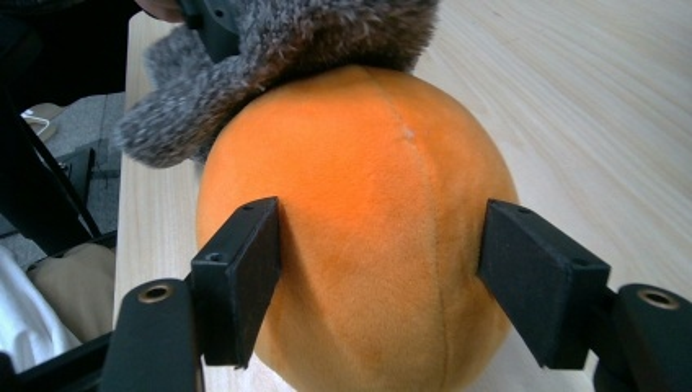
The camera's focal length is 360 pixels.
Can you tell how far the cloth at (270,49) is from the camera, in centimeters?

11.9 centimeters

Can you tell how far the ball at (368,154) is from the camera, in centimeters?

8.9 centimeters

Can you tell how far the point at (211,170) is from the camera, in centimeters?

11.3 centimeters

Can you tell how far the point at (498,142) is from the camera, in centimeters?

23.2 centimeters

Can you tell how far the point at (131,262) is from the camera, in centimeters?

20.7 centimeters

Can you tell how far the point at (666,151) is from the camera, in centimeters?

21.3 centimeters

